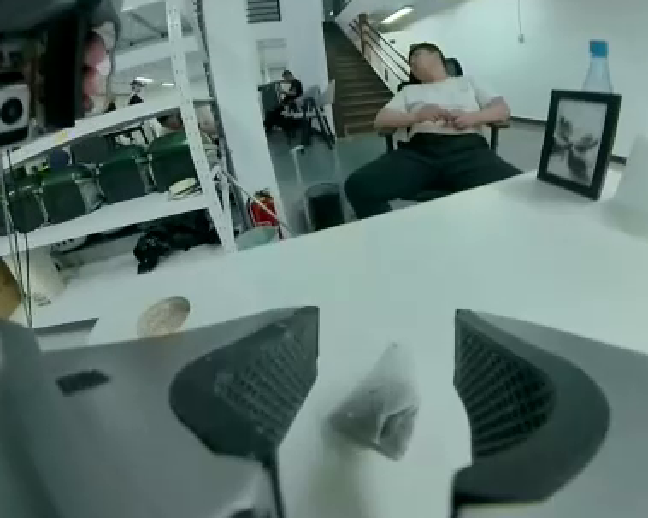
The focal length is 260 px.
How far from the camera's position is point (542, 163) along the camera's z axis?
300mm

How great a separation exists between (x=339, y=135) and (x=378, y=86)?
5.423 feet

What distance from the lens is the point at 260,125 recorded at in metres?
1.34

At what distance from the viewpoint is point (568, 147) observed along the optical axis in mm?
245

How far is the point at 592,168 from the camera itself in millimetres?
218

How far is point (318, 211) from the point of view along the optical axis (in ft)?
5.67

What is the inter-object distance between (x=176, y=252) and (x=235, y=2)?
150.8 cm

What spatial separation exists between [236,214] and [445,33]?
501.0 cm

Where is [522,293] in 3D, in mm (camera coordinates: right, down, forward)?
(163, 39, 182)

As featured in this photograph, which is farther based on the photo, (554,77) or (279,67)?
(279,67)

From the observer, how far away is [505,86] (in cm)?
270.1

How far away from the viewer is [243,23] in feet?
3.34

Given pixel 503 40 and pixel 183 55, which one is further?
pixel 503 40

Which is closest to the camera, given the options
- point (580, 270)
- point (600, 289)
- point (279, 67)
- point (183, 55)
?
point (600, 289)

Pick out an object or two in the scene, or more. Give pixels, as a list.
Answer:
- small pale tea bag [377, 404]

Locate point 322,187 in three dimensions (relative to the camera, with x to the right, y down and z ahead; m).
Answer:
(-0.023, -0.500, 1.784)

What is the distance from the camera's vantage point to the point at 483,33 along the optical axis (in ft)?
8.29

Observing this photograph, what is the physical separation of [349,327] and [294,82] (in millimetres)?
5482
